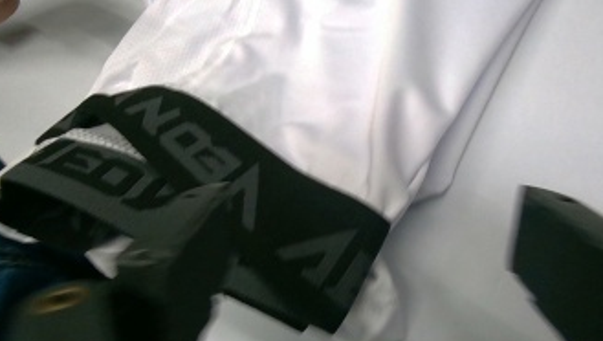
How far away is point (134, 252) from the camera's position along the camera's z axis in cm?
6.7

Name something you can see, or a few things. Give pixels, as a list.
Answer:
- waistband (220, 176)

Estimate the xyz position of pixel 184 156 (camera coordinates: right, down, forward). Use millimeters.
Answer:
(-42, -5, 146)

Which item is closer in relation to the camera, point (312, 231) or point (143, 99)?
point (312, 231)

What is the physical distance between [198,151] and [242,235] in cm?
4.3

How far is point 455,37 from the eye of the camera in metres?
0.175

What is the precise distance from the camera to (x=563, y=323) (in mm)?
71

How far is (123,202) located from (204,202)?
6.4cm

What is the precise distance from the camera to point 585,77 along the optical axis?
0.152 metres

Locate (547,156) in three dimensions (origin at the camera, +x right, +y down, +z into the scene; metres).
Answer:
(0.089, -0.005, 0.138)

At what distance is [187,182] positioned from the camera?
140mm

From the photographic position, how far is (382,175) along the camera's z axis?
12.9 cm

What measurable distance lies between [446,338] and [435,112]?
0.259ft

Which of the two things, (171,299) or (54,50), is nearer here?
(171,299)

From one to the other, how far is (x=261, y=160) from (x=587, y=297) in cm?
10.7

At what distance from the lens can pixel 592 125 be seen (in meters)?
0.139

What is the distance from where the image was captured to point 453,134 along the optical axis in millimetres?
153

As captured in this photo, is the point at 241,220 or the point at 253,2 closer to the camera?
the point at 241,220
